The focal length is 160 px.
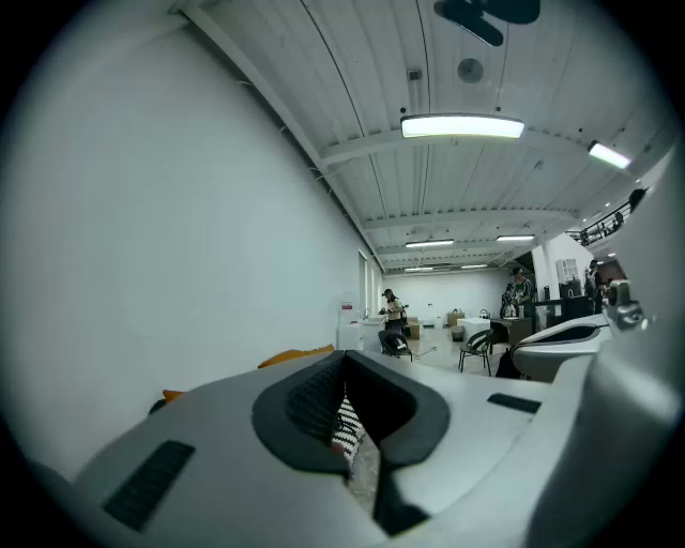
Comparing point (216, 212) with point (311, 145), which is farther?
point (311, 145)

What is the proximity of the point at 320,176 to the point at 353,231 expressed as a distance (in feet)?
4.944

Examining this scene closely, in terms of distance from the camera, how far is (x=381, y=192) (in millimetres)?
2335

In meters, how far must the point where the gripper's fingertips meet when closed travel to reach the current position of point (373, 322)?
2.943

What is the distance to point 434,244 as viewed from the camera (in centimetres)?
338.8

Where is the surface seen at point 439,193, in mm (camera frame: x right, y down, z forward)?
(1577, -1295, 2213)

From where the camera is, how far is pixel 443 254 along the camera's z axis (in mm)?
4445

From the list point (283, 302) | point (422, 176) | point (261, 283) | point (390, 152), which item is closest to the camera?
point (261, 283)

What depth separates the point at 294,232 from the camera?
1.414m

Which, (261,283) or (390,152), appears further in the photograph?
(390,152)

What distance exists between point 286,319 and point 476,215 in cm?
360.8

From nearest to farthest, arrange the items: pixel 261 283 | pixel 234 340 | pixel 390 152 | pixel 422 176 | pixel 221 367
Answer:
pixel 221 367, pixel 234 340, pixel 261 283, pixel 390 152, pixel 422 176

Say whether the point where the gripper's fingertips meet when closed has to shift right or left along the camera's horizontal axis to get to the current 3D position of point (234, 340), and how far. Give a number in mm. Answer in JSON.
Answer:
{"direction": "left", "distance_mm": 613}

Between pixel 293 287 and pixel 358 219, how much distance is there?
1974mm

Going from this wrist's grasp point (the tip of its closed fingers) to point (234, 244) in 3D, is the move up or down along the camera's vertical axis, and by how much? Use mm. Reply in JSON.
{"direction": "up", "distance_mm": 223}

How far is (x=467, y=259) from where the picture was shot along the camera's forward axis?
4.456m

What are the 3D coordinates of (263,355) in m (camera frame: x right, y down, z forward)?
(-0.522, 0.556, 0.955)

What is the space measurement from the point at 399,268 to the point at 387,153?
3.803 metres

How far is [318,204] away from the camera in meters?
1.879

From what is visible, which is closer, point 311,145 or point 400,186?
point 311,145

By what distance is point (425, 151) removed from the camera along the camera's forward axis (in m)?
1.511

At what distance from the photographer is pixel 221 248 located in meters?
0.758

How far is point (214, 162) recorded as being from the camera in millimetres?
674

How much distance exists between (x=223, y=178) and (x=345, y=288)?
209.1 centimetres

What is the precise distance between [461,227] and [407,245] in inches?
55.14

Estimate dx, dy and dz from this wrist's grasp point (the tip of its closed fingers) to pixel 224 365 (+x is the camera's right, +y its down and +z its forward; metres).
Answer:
(-0.638, 0.443, 0.575)

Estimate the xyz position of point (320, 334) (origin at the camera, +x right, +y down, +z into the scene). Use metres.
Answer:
(-0.228, 0.669, 1.690)
